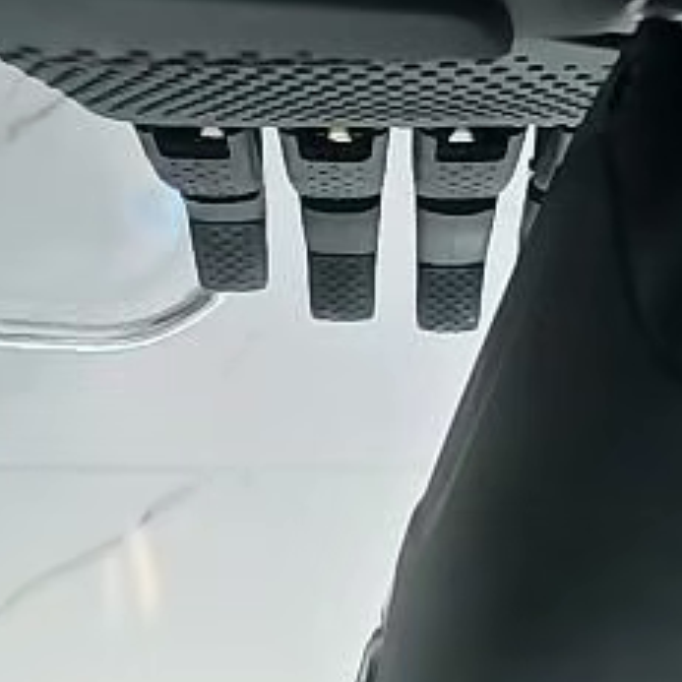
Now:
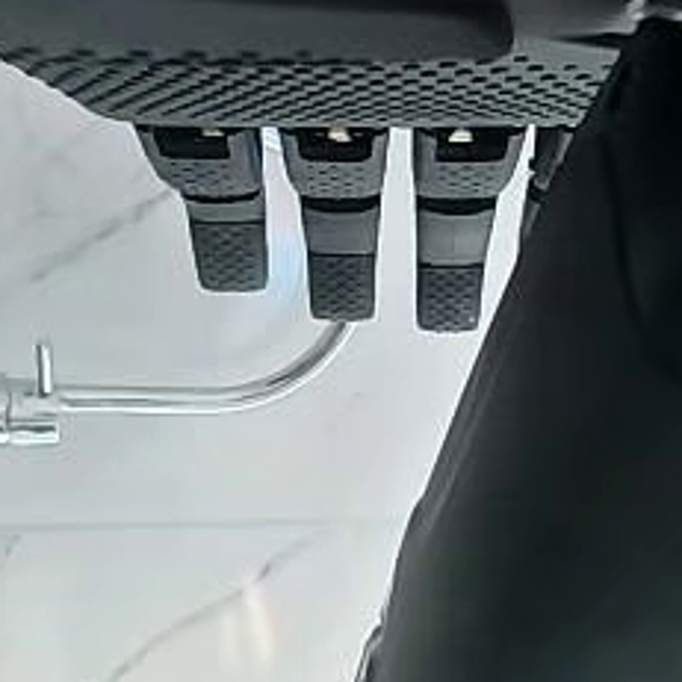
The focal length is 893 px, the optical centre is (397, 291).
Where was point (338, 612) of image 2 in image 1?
[221, 557]
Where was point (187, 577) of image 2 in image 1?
[62, 520]
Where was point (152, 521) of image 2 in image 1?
[24, 462]
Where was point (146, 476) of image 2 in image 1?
[19, 415]
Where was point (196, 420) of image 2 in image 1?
[75, 358]
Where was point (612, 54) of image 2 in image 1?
on the gripper
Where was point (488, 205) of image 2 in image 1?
on the gripper
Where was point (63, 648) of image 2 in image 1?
out of view
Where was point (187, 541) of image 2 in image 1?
[63, 484]
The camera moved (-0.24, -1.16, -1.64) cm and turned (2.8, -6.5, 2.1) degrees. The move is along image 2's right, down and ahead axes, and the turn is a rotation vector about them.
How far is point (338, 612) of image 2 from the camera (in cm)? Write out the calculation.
In image 1: (221, 557)
Lens distortion: small
Without the rotation = (221, 557) rotated by (-2.8, 6.5, -2.1) degrees = (333, 605)
Disparity in y = 605 − 612 = -7 px, too small to triangulate
Estimated depth ≈ 77.2 cm
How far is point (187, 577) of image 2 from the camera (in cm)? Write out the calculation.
In image 1: (62, 520)
Lens distortion: small
Without the rotation = (62, 520) rotated by (-2.8, 6.5, -2.1) degrees = (179, 568)
Disparity in y = 568 − 577 = -9 px, too small to triangulate
Estimated depth ≈ 72.4 cm
